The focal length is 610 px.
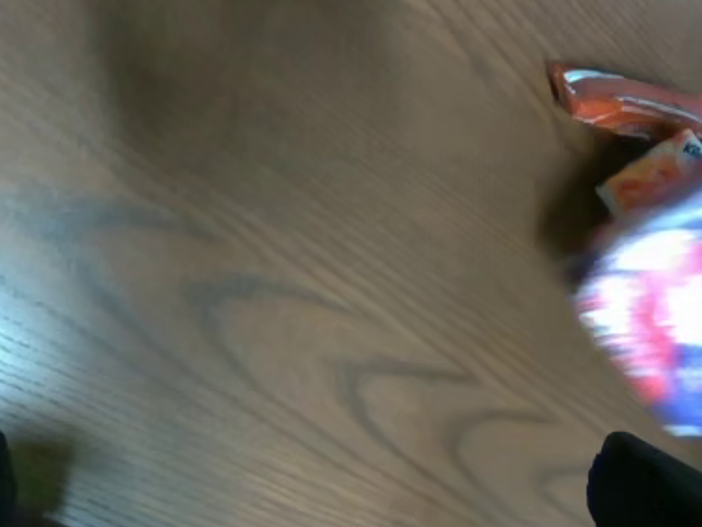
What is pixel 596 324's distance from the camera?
15.06 inches

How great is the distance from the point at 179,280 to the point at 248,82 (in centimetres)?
12.0

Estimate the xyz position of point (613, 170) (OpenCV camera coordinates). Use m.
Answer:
(0.199, -0.071, 0.475)

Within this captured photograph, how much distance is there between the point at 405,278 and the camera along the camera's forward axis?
40.5 cm

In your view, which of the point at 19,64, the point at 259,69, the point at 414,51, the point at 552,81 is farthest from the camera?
the point at 552,81

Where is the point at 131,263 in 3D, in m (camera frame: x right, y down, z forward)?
(-0.122, 0.000, 0.327)

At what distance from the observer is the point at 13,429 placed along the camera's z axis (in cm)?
31.1

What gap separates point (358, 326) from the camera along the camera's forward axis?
0.395 meters

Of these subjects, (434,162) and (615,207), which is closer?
(434,162)

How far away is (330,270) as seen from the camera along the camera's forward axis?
1.251 feet

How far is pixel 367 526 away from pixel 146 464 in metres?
0.162

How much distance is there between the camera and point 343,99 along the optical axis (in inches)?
14.59

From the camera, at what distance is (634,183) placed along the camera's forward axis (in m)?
0.447

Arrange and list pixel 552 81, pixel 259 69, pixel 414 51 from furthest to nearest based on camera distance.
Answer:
pixel 552 81, pixel 414 51, pixel 259 69

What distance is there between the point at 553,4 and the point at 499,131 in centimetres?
10.0

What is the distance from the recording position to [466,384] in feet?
1.440

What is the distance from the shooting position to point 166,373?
0.343 metres

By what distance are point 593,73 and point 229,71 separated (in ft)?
0.840

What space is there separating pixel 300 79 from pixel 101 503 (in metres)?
0.273

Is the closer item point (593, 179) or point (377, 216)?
point (377, 216)

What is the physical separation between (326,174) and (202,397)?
0.506 feet

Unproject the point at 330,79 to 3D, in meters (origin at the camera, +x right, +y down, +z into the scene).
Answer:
(-0.013, -0.112, 0.365)

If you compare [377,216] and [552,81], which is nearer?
[377,216]
